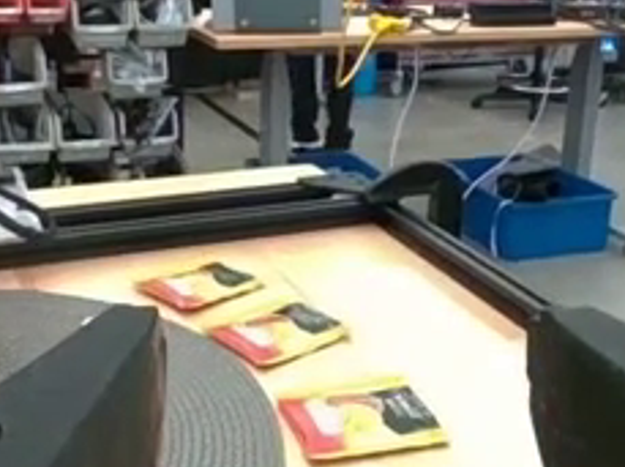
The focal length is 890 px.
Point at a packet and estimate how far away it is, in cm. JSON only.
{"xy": [369, 416], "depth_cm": 46.7}
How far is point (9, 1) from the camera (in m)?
2.137
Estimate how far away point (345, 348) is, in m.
0.545
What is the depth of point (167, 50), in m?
2.192
